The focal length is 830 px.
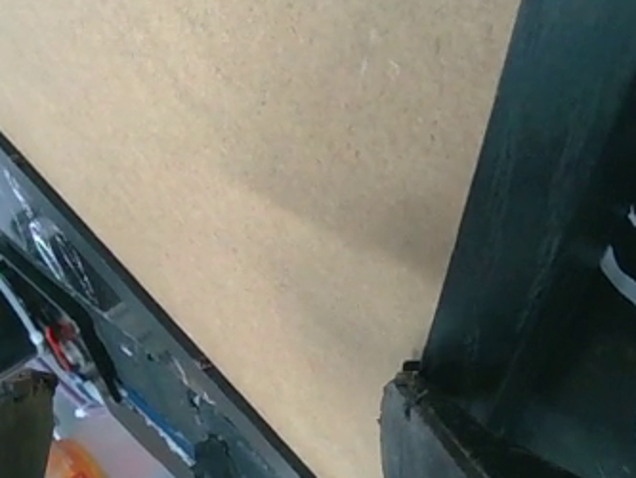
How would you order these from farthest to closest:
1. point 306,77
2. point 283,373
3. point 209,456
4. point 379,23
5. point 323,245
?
1. point 209,456
2. point 283,373
3. point 323,245
4. point 306,77
5. point 379,23

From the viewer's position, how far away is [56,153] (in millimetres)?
278

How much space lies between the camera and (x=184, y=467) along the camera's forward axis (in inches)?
17.00

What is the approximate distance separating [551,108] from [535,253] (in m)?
0.023

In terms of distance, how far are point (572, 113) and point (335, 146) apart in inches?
2.19

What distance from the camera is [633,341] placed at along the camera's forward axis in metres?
0.123

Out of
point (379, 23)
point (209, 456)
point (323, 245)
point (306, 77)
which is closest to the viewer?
point (379, 23)

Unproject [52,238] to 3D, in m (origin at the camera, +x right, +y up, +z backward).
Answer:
(-0.128, 0.000, -0.389)

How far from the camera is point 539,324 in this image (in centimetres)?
12.7

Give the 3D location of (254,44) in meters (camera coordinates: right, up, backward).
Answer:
(-0.012, 0.035, -0.151)

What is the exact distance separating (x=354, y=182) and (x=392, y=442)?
0.150 ft

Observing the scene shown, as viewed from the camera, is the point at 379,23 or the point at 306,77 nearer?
the point at 379,23

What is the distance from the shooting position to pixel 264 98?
0.518 ft

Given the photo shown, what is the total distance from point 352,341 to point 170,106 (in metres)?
0.068

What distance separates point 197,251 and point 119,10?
6.8 cm

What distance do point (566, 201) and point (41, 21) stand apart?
16.9 cm

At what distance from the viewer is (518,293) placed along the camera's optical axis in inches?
4.87

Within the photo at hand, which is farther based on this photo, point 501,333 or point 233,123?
point 233,123

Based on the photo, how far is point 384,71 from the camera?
12.8cm

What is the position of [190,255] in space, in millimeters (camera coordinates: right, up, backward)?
(-36, -5, -229)

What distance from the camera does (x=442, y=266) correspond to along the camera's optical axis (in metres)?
0.141

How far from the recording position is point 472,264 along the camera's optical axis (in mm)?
129
